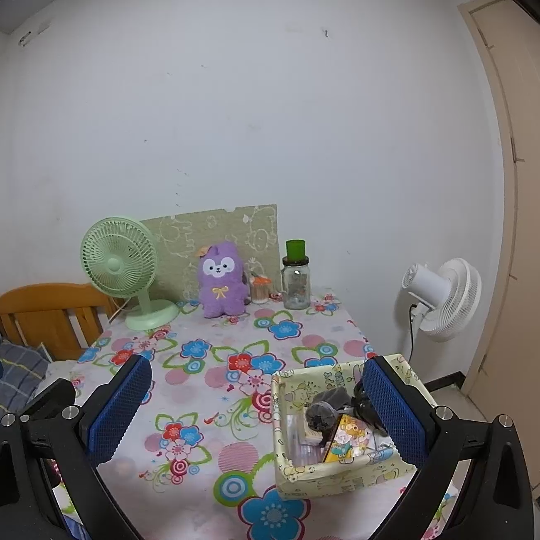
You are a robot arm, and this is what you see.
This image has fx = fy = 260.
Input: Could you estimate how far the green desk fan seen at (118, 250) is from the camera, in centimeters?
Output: approximately 54.9 centimeters
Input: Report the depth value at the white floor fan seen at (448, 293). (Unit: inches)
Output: approximately 25.3 inches
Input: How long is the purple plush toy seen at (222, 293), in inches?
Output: approximately 8.4 inches
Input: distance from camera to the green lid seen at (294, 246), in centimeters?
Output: approximately 66.2 centimeters
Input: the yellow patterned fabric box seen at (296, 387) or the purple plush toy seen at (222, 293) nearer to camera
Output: the yellow patterned fabric box
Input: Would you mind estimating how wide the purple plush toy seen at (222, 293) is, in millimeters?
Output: approximately 125 millimeters
